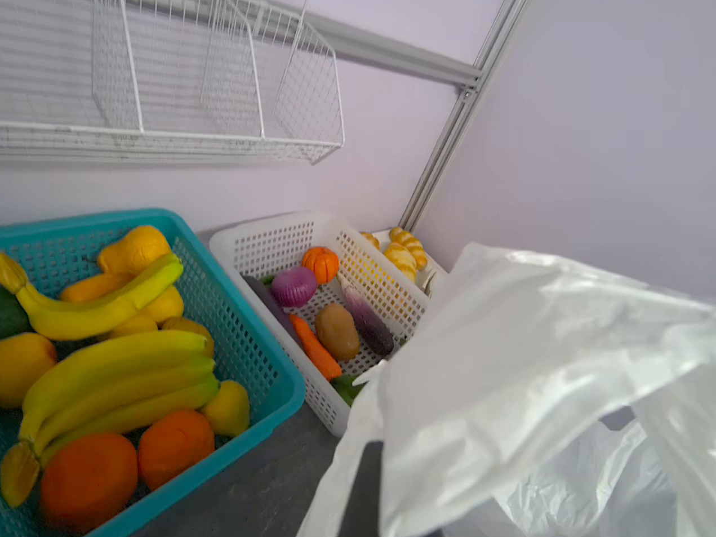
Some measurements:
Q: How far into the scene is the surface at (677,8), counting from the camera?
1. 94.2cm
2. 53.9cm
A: 2
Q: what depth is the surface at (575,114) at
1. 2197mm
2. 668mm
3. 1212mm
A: 2
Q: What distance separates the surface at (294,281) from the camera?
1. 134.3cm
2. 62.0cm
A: 2
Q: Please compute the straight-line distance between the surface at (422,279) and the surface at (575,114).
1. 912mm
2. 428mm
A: 2
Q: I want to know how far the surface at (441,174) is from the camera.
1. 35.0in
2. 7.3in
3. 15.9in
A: 1
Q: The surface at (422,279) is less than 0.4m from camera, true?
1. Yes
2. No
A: 2
